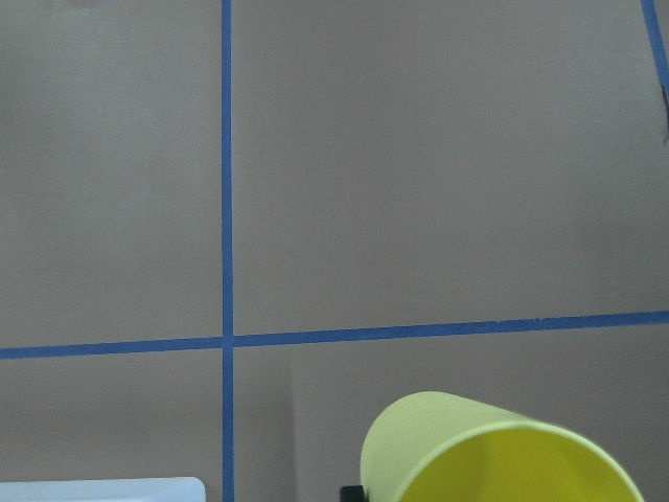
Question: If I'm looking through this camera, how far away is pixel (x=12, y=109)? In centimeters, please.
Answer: Approximately 51.6 centimeters.

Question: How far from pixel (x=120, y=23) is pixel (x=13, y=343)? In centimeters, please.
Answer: Looks like 34.6 centimeters.

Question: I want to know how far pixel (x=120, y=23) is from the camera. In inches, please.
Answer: Close to 20.4 inches.

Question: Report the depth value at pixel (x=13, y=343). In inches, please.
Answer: Roughly 18.2 inches.

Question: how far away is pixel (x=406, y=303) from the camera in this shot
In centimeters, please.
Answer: About 41.9 centimeters from the camera.

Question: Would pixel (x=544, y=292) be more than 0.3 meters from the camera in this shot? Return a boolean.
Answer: True

